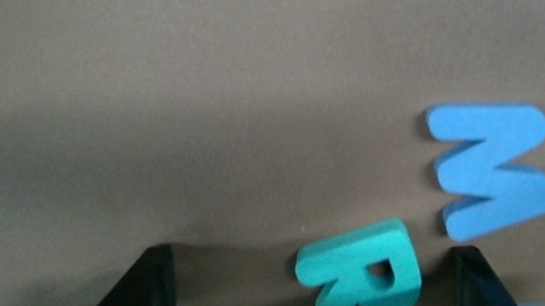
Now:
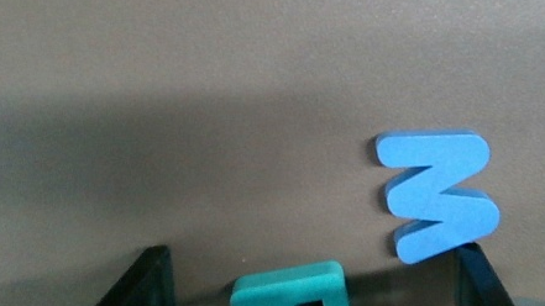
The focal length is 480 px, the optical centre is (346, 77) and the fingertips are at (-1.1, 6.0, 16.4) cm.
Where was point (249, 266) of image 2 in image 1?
[309, 234]
